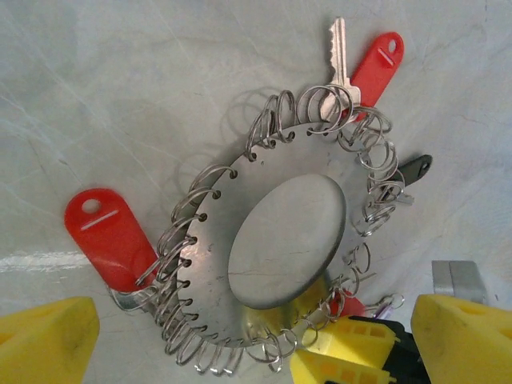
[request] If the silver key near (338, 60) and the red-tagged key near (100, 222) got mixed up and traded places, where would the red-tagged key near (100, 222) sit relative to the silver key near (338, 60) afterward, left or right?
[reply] Right
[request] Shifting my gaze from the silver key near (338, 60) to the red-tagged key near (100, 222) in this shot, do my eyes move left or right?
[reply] Left
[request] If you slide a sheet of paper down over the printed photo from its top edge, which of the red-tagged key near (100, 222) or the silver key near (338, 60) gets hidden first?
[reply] The silver key
